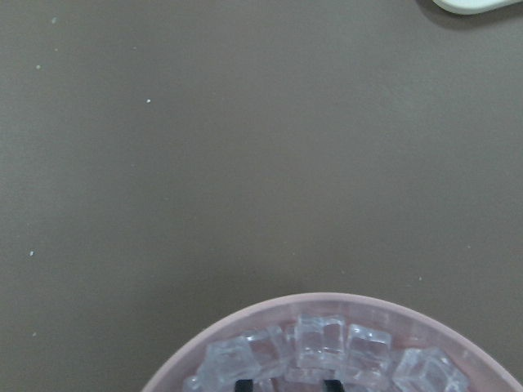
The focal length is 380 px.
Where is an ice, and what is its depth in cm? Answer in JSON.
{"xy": [423, 371], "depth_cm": 18.8}
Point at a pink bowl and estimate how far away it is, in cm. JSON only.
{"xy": [411, 328], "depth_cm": 20.3}
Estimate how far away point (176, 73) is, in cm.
33.8
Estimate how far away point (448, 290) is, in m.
0.26
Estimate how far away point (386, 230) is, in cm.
27.4
